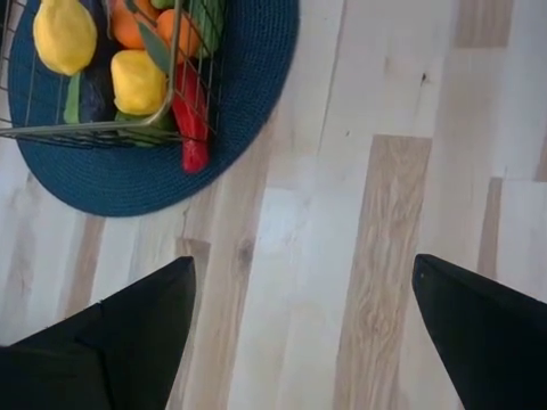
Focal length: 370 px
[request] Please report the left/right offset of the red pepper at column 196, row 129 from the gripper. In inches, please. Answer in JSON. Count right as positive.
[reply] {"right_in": -3.0}
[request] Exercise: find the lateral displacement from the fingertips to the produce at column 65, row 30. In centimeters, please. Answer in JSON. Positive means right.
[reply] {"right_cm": -18.7}
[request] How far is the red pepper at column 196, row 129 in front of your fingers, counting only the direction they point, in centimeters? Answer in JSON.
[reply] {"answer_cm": 24.0}
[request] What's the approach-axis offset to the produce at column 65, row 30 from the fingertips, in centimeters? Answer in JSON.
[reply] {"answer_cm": 25.0}
